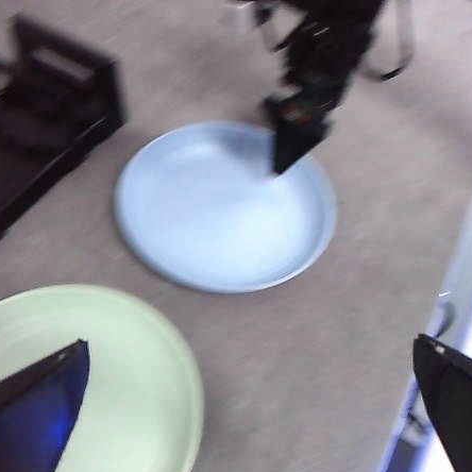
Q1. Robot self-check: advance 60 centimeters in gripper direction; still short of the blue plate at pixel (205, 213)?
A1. no

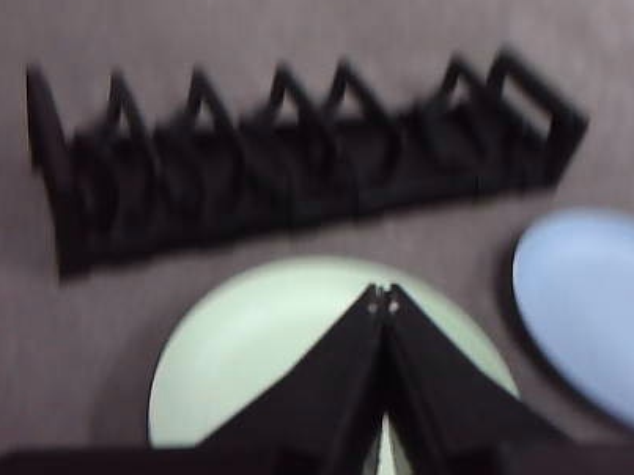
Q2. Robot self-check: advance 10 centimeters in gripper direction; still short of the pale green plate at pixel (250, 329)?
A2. yes

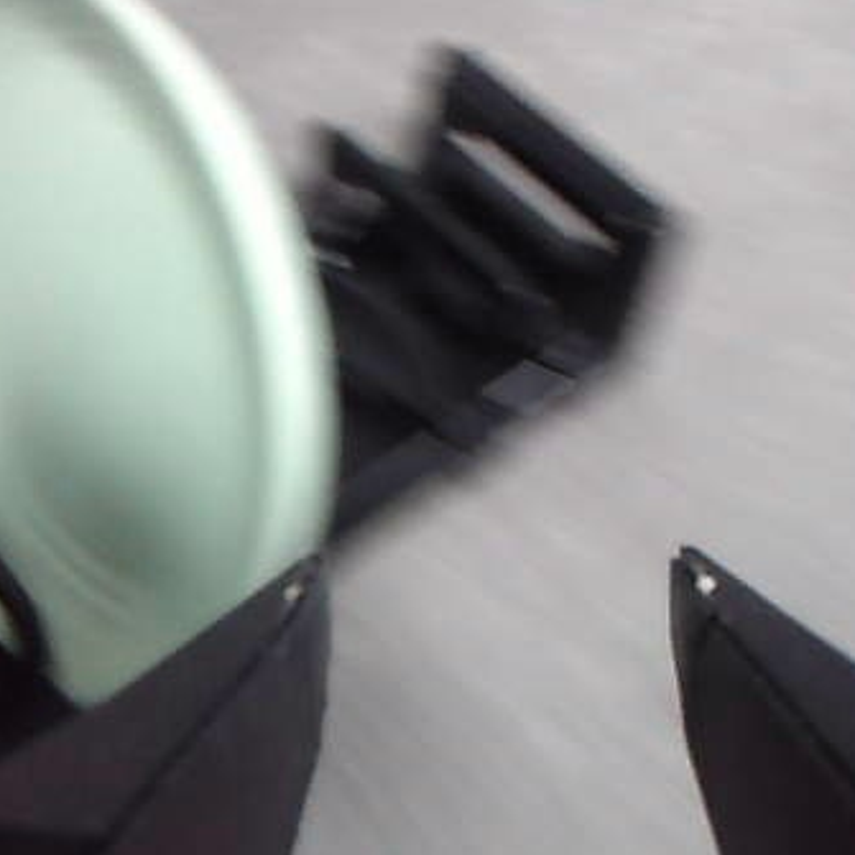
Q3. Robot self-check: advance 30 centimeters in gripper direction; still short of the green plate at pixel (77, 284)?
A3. no

